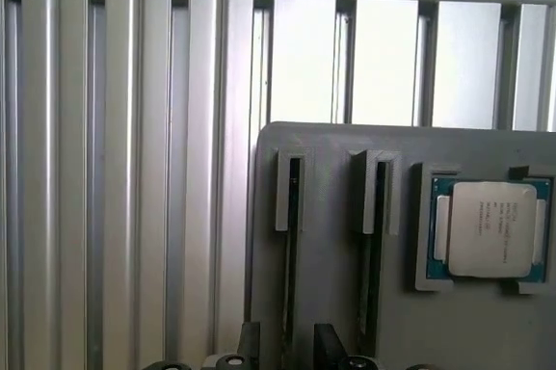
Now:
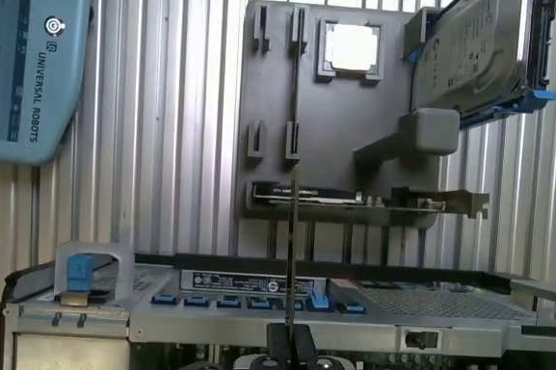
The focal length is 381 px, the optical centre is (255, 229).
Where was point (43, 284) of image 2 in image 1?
out of view
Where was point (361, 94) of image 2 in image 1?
[502, 314]
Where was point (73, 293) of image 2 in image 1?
out of view
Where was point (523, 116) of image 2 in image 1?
out of view
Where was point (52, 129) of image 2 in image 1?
out of view
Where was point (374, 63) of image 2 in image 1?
[538, 260]
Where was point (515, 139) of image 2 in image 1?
out of view
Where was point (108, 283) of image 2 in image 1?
out of view
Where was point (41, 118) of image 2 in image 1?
out of view
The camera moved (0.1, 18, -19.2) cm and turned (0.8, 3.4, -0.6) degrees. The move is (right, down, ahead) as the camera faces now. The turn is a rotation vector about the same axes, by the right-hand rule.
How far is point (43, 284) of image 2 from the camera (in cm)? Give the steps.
Match in image 1: out of view, so can't triangulate
Estimated depth ≈ 24.4 cm
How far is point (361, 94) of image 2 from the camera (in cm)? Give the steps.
Match in image 1: (502, 314)
Lens distortion: small
Corrected for the turn = (502, 314) rotated by (-0.8, -3.4, 0.6) degrees = (471, 319)
Parallax in y = 319 - 94 = 225 px
Pixels from centre = 319 - 229 = 90 px
Depth = (focal length · move down - pixels from centre · move ahead) / parallax = (381 · 18 - 90 · (-19.2)) / 225 = (6858 - (-1728)) / 225 = 8586 / 225 = 38.2 cm
